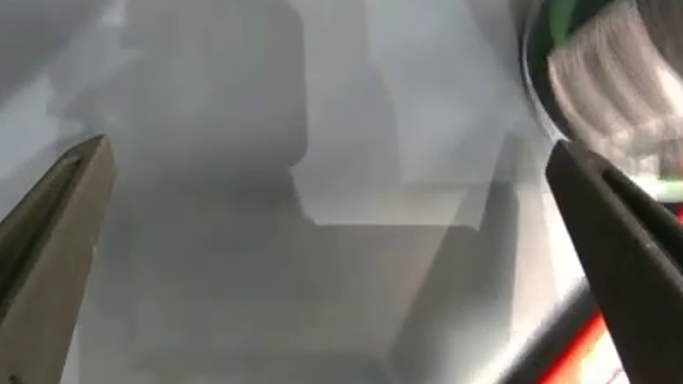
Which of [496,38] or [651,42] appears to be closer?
[651,42]

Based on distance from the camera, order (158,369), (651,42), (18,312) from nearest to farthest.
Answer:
(18,312) < (651,42) < (158,369)

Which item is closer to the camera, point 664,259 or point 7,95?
point 664,259

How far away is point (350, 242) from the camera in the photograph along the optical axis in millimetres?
139

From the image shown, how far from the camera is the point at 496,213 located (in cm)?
14.2

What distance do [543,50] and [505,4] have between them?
20 millimetres

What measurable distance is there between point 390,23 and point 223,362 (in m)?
0.096

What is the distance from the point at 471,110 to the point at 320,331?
67mm

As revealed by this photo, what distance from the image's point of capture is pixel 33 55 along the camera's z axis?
14.1cm

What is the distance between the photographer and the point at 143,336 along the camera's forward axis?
13.2 cm

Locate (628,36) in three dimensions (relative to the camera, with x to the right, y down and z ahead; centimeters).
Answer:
(5.4, -2.9, 11.1)

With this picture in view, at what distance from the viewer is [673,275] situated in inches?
3.67

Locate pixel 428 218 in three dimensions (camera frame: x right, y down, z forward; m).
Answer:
(0.021, 0.007, 0.141)

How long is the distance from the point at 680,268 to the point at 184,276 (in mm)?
101

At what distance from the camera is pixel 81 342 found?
5.16 inches

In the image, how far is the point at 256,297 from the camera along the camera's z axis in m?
0.135

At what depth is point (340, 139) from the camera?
143 mm

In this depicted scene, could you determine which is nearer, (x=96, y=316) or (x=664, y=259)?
(x=664, y=259)

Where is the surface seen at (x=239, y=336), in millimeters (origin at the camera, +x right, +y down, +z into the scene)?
(-24, 35, 134)

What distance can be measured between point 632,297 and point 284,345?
0.074 meters

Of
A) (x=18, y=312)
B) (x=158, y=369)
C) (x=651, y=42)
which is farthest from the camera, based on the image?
(x=158, y=369)

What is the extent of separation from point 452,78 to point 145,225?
0.086 meters

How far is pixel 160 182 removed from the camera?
0.138 m
